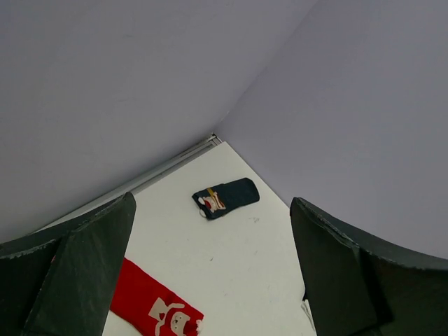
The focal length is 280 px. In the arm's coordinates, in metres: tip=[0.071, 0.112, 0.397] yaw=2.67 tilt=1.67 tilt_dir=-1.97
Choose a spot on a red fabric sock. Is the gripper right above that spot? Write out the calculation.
Red fabric sock: pixel (142, 301)
Where the gripper would land: below the picture
Error right in the picture ≈ 0.103 m
Error up in the picture ≈ 0.085 m
Picture right, in the arm's axes = (cos(yaw), sin(yaw)) = (cos(2.67), sin(2.67)) = (-0.891, 0.454)
Picture up, in the arm's axes = (-sin(yaw), cos(yaw)) = (-0.454, -0.891)
Move = error right · picture right + error up · picture up = 0.103 · (-0.891, 0.454) + 0.085 · (-0.454, -0.891) = (-0.130, -0.029) m
Goal = tip + move = (0.071, 0.112) + (-0.130, -0.029) = (-0.059, 0.083) m
Distance to move = √((-0.130)² + (-0.029)²) = 0.133 m
Lined up (within 0.02 m)? 0.133 ≥ 0.02, so no
